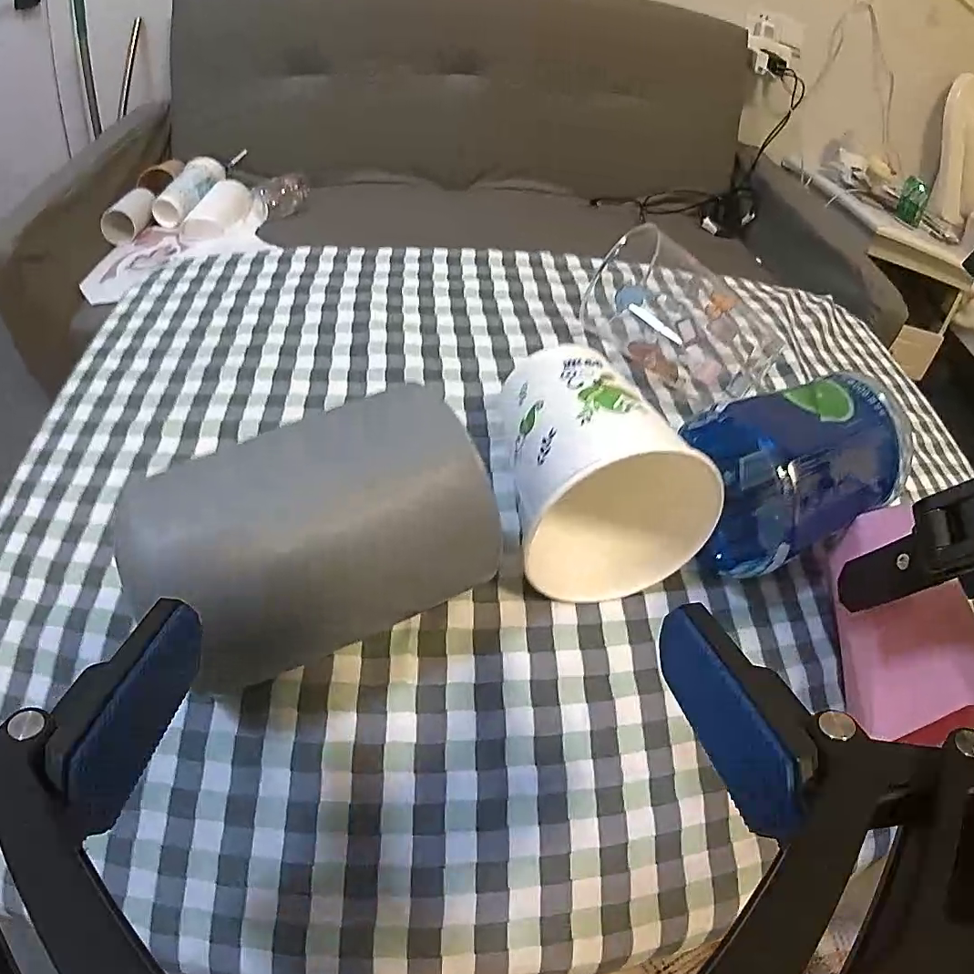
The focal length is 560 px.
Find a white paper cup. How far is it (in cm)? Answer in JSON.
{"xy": [620, 504], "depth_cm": 18.8}
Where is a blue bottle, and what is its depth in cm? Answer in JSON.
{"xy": [806, 458], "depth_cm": 16.5}
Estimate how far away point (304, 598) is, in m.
0.140
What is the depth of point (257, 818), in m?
0.136
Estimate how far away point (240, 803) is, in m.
0.139
